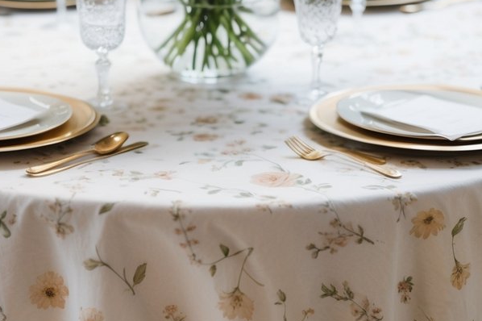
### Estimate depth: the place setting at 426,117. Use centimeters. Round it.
Roughly 216 centimeters

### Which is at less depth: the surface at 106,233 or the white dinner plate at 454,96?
The surface at 106,233

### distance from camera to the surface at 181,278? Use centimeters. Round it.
Roughly 190 centimeters

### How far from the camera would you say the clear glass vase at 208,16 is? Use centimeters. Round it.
Roughly 239 centimeters

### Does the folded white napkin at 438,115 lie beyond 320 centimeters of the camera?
No

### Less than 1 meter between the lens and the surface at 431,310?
No

